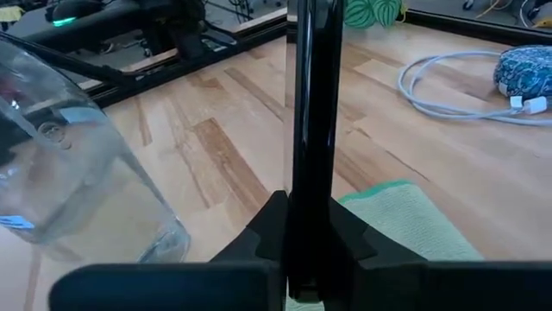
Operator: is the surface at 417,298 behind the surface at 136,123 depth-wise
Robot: No.
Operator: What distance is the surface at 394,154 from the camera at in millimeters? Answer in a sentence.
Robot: In this image, the depth of the surface at 394,154 is roughly 285 mm.
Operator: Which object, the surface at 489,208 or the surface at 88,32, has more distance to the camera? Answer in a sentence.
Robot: Between the surface at 489,208 and the surface at 88,32, the more distant from the lens is the surface at 88,32.
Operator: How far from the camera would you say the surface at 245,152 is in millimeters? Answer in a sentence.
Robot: The image puts the surface at 245,152 at a depth of 335 mm.
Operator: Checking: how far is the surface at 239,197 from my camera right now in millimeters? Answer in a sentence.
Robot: The surface at 239,197 has a depth from the camera of 284 mm.
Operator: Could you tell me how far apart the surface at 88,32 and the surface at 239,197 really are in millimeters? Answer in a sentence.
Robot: The direct distance between the surface at 88,32 and the surface at 239,197 works out to 674 mm.
